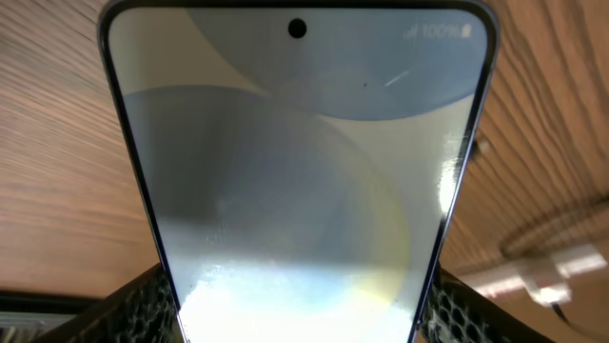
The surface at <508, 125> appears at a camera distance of 7.4 inches.
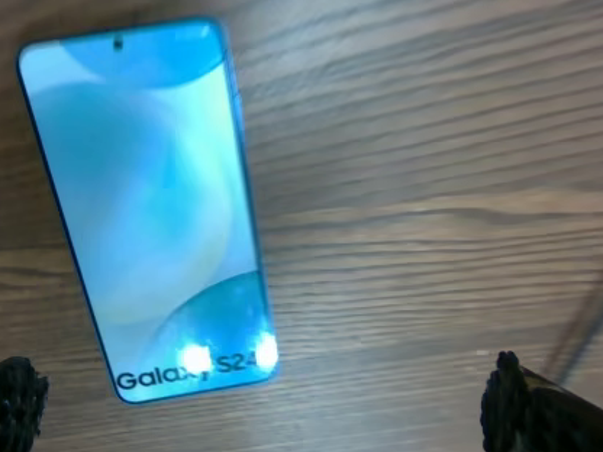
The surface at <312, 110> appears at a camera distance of 7.4 inches.
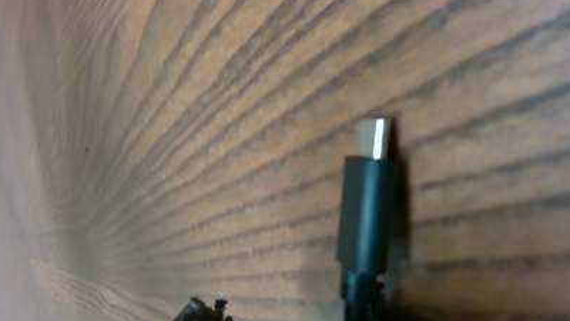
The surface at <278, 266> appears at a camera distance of 4.9 inches.
